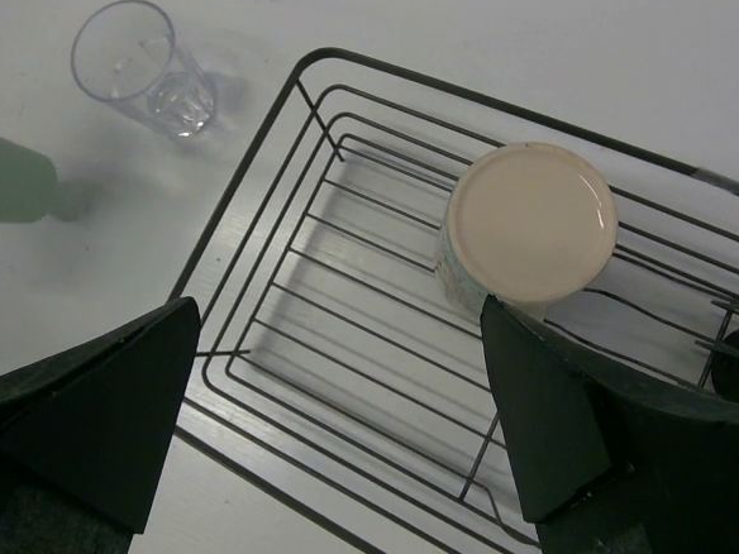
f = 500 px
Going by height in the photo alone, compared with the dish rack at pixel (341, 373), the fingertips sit higher.
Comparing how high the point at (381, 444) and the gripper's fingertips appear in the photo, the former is lower.
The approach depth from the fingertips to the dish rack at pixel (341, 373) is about 9.0 cm.
